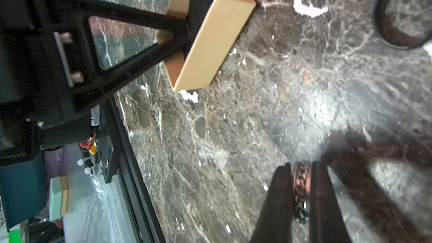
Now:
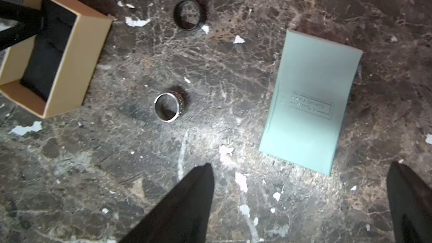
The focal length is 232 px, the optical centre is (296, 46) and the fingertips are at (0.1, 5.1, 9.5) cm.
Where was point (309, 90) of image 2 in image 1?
out of view
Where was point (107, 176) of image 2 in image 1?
[237, 193]
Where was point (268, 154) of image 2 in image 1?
out of view
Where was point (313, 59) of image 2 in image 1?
out of view
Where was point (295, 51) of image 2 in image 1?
out of view
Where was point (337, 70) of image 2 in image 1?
out of view
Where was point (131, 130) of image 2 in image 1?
[270, 159]
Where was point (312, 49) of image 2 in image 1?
out of view
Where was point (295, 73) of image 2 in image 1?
out of view
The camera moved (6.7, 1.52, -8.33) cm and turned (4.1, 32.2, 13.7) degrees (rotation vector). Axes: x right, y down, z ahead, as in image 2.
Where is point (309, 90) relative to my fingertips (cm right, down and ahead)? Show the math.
Same point in image 1: out of view, so can't triangulate
Depth ≈ 15.1 cm
Right of the camera ≈ 0.9 cm
Down from the camera ≈ 2.7 cm
From the fingertips = (right, down, depth) - fingertips = (0.9, 2.7, 15.1) - (0.1, 5.1, 9.5) = (0.8, -2.4, 5.6) cm
Between the fingers? no
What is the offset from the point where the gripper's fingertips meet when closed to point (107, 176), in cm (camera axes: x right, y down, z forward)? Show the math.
Same point in image 1: (237, 193)
Lens distortion: small
Corrected for the turn = (237, 193) rotated by (-4.1, -32.2, -13.7) degrees = (108, 308)
Shift in y = 308 - 176 = 132 px
Pixels from centre = 308 - 46 = 262 px
Depth = (focal length · move down - pixels from centre · move ahead) / shift = (232 · 1.52 - 262 · (-8.33)) / 132 = (352.64 - (-2182.46)) / 132 = 2535.1 / 132 = 19.2 cm
Right of the camera ≈ -15.6 cm
Down from the camera ≈ 10.0 cm
From the fingertips = (right, down, depth) - fingertips = (-15.6, 10.0, 19.2) - (0.1, 5.1, 9.5) = (-15.7, 4.9, 9.7) cm
Between the fingers? no
